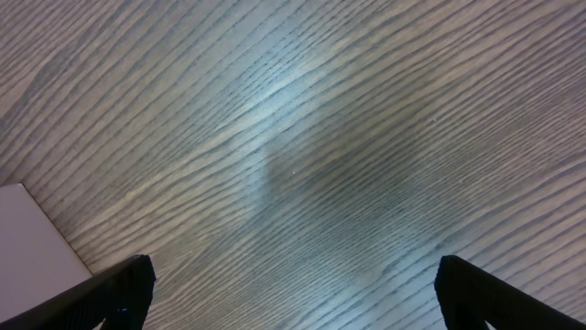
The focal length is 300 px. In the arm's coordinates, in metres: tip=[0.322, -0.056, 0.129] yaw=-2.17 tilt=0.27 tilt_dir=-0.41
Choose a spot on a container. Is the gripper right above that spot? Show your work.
Container: pixel (27, 247)
Going straight down, the gripper lands at: (300, 179)
Error right in the image: about -0.207 m
Error up in the image: about -0.050 m
Image right, in the arm's axes = (cos(yaw), sin(yaw)) = (cos(-2.17), sin(-2.17)) = (-0.564, -0.826)
Image up, in the arm's axes = (-sin(yaw), cos(yaw)) = (0.826, -0.564)
Move = error right * image right + error up * image up = -0.207 * (-0.564, -0.826) + (-0.050) * (0.826, -0.564) = (0.075, 0.199) m
Goal = tip + move = (0.322, -0.056) + (0.075, 0.199) = (0.397, 0.143) m
Distance to move = sqrt(0.075^2 + 0.199^2) = 0.213 m
Lined up (within 0.02 m)? 0.213 >= 0.02, so no
